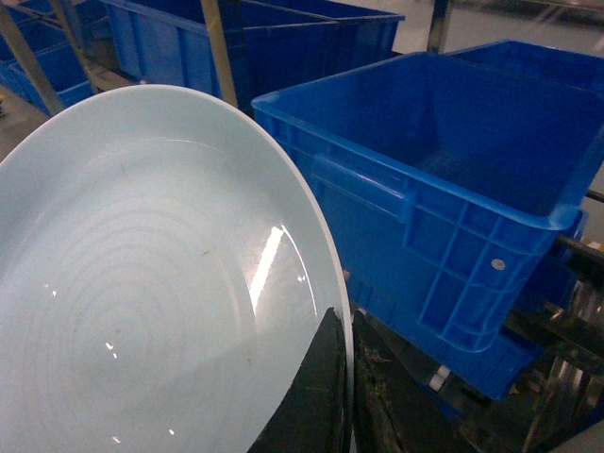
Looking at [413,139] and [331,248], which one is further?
[413,139]

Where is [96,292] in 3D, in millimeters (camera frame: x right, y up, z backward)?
(-77, -21, -137)

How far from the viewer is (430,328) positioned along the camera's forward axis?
0.380m

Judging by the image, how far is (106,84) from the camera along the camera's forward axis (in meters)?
0.936

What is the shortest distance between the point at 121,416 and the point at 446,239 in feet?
0.885

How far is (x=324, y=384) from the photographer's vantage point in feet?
0.233

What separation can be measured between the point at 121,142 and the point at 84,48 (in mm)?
1048

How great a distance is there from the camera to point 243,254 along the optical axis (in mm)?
120

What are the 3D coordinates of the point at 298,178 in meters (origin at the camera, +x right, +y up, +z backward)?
(-0.002, 0.014, -0.094)

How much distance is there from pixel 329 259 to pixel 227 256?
4.7cm

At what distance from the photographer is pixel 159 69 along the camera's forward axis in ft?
2.709

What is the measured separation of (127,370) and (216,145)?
8.0 cm

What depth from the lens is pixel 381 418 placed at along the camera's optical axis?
67 mm

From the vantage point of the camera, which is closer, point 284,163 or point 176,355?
point 284,163

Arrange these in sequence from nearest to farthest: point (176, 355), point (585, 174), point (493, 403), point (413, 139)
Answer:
1. point (176, 355)
2. point (585, 174)
3. point (413, 139)
4. point (493, 403)

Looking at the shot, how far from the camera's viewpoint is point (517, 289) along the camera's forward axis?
324 millimetres

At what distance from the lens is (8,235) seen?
0.142 metres

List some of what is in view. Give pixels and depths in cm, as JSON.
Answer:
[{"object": "deep-blue crate", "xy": [444, 189], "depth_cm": 29.3}, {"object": "tray", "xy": [142, 284], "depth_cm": 13.2}]
